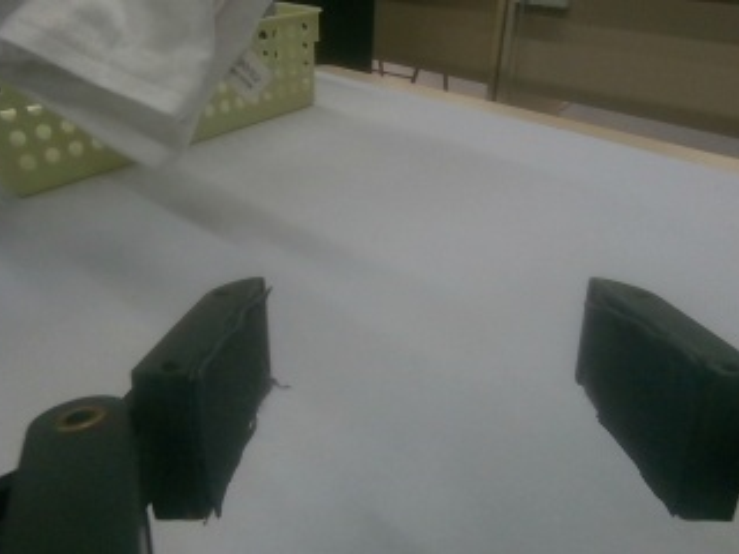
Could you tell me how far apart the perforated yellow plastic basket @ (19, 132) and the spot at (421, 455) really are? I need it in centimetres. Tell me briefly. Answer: Looks like 30.7 cm.
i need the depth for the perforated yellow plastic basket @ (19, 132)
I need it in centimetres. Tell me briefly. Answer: 30.8 cm, roughly.
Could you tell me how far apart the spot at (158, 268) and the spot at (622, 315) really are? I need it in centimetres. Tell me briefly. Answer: Roughly 23.4 cm.
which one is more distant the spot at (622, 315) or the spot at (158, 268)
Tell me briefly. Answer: Farther: the spot at (158, 268)
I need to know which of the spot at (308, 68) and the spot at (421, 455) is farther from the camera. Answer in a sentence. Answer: The spot at (308, 68) is the farther one.
